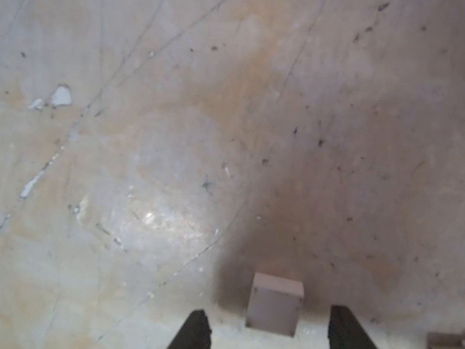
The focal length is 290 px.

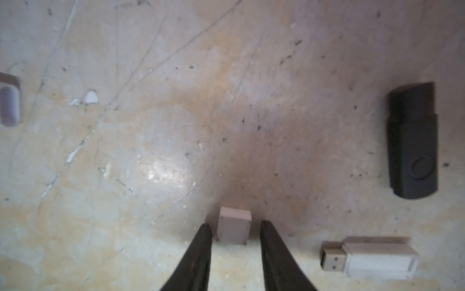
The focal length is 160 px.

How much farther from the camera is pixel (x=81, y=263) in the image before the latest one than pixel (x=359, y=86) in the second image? 3.5 centimeters
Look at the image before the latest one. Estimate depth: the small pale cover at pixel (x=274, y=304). 10.0 centimeters
